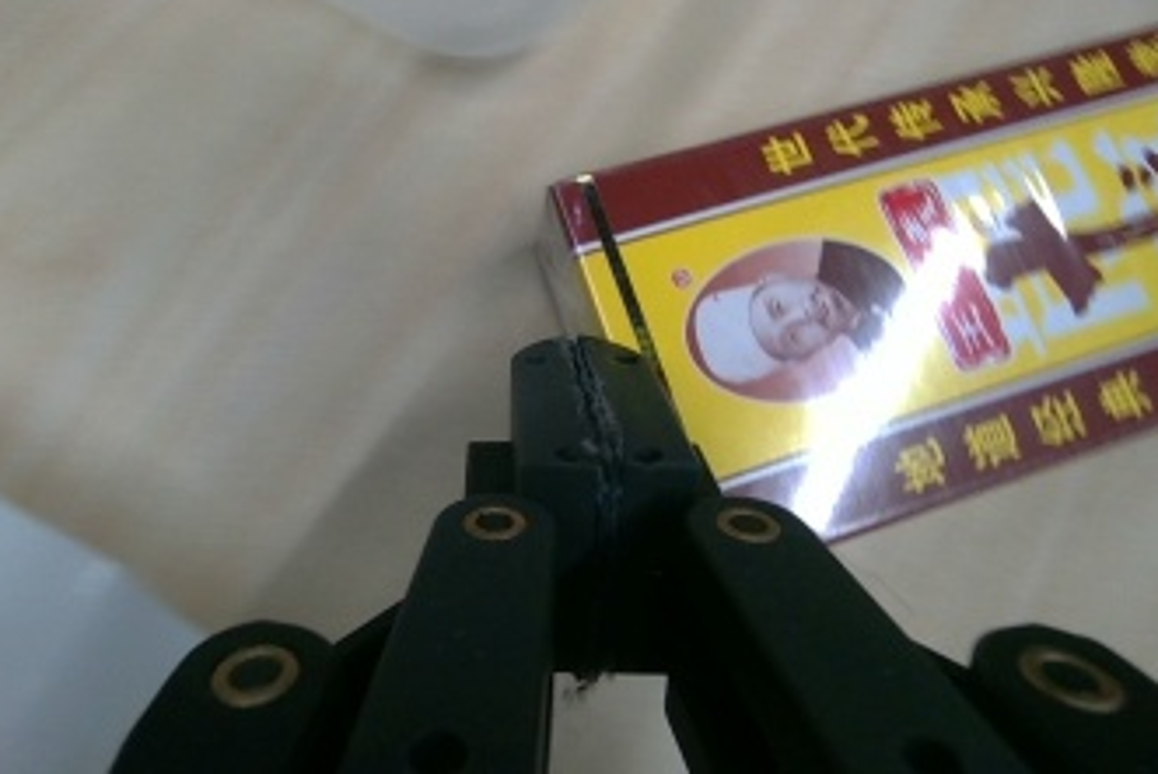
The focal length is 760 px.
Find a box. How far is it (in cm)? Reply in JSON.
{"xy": [921, 278], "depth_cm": 13.6}
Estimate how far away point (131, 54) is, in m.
0.137
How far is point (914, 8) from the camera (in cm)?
14.9
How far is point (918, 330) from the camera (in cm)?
13.3
